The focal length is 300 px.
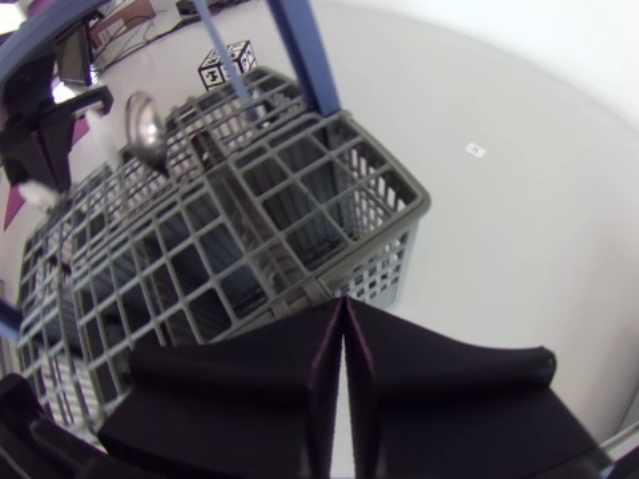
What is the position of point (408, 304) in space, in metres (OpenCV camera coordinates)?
(0.061, 0.046, 0.203)

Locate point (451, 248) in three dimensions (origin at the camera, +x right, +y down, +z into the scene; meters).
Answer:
(0.101, 0.007, 0.217)

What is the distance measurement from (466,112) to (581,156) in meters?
0.148

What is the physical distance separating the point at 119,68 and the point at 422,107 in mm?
825

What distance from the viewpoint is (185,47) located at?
544 millimetres

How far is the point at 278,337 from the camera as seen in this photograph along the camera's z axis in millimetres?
70

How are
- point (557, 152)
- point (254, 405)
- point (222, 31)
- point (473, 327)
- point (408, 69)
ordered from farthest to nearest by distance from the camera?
point (222, 31), point (408, 69), point (557, 152), point (473, 327), point (254, 405)

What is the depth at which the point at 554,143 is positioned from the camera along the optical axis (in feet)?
0.820

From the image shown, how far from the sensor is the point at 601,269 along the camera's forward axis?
177 mm

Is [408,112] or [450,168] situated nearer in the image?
[450,168]

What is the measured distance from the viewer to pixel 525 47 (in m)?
0.327

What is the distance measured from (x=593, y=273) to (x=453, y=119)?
214 millimetres

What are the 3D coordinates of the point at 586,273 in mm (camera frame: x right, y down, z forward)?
(221, 33, 179)

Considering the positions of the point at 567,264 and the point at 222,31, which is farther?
the point at 222,31

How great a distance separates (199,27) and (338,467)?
2.998ft

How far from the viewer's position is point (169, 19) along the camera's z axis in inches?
31.15

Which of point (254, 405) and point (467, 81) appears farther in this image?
point (467, 81)

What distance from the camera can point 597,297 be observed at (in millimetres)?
167

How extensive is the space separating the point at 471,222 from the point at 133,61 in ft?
2.858

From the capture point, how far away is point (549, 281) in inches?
7.33

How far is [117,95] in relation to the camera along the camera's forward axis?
0.496m

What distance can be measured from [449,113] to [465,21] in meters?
0.271

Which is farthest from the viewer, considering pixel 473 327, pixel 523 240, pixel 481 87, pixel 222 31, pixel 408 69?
pixel 222 31
